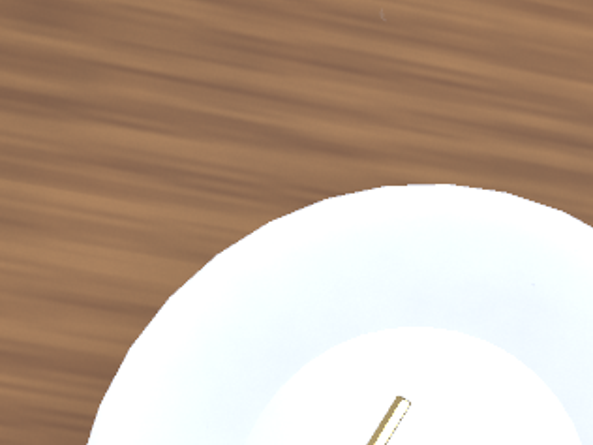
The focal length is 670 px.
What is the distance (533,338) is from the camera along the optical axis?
19.6cm

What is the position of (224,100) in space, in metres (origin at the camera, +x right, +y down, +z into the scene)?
(-0.021, -0.036, 0.198)

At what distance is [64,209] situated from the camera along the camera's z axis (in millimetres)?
195

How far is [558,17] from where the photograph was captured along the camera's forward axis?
0.21 meters

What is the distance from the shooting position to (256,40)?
199 mm

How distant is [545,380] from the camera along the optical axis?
0.20 metres

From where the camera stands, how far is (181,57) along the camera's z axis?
19.8cm

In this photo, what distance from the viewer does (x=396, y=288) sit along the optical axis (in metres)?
0.19

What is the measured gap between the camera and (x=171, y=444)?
0.600 ft

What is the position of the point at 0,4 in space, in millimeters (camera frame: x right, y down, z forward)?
(-86, -63, 195)
